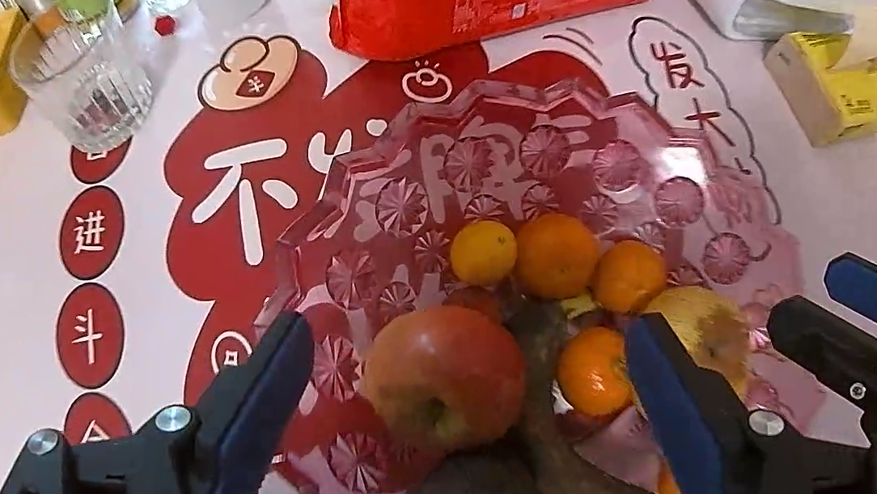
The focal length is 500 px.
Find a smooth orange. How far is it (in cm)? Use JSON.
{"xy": [554, 246], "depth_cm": 24.2}
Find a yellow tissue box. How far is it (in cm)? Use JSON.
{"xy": [846, 104], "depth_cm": 32.3}
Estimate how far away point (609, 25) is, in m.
0.38
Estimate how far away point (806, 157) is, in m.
0.35
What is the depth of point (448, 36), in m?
0.32
